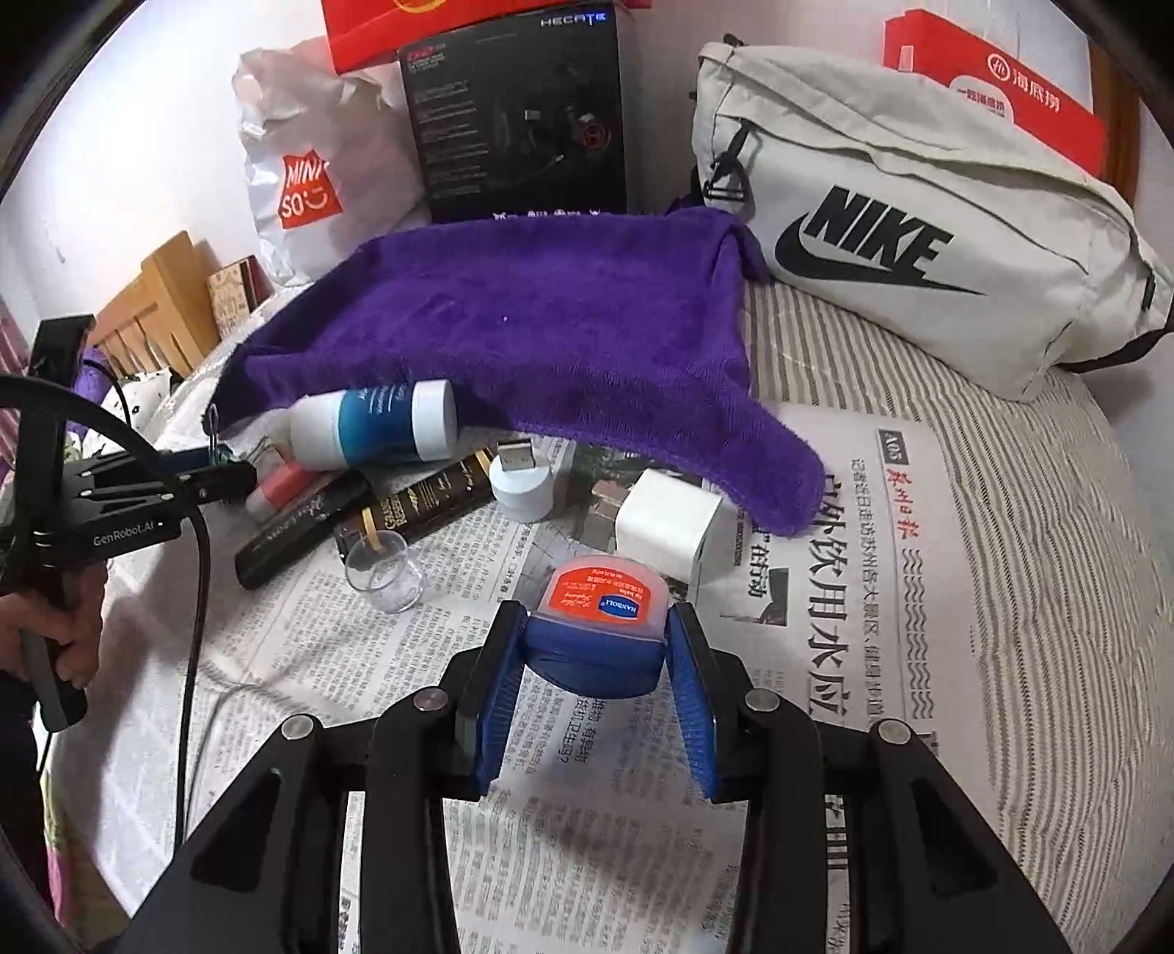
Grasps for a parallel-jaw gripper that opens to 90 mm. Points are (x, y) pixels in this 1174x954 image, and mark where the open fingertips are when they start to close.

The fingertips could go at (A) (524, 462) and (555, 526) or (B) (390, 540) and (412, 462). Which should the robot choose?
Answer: A

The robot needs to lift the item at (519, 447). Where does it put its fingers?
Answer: [[443, 500], [619, 493]]

